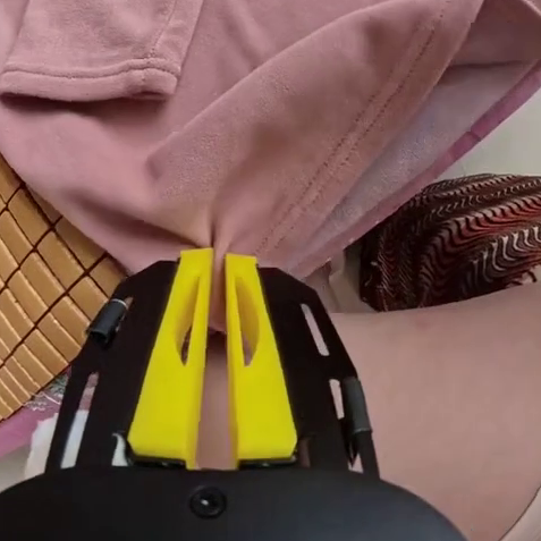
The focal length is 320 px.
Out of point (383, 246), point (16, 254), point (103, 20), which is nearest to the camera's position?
point (103, 20)

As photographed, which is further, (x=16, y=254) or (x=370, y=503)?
(x=16, y=254)

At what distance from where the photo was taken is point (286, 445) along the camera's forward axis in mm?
64

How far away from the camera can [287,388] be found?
0.249 feet

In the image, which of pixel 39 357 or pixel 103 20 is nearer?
pixel 103 20

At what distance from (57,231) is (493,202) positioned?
0.498 metres

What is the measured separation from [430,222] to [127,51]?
41.5 cm

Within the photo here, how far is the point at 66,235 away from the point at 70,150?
0.203 ft

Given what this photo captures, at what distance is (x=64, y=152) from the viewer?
15.2 centimetres

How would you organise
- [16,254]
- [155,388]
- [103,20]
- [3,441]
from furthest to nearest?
[3,441] → [16,254] → [103,20] → [155,388]

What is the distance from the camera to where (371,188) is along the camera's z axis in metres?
0.174

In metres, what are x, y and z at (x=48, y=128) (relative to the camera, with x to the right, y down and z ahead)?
(-0.134, -0.087, 0.151)

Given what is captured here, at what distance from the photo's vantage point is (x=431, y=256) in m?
0.391

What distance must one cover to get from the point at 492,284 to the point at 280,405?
0.322m

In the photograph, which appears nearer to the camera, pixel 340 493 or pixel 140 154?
pixel 340 493

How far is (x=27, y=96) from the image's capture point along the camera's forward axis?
14.6 cm

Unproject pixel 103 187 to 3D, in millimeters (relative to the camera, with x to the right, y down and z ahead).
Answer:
(-92, -46, 158)

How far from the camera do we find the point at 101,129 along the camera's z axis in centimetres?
15.9

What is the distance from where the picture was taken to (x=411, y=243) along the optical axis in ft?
1.453

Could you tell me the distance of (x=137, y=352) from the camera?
0.076 metres

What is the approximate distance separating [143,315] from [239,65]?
140mm

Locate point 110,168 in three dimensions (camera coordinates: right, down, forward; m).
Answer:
(-0.090, -0.058, 0.160)
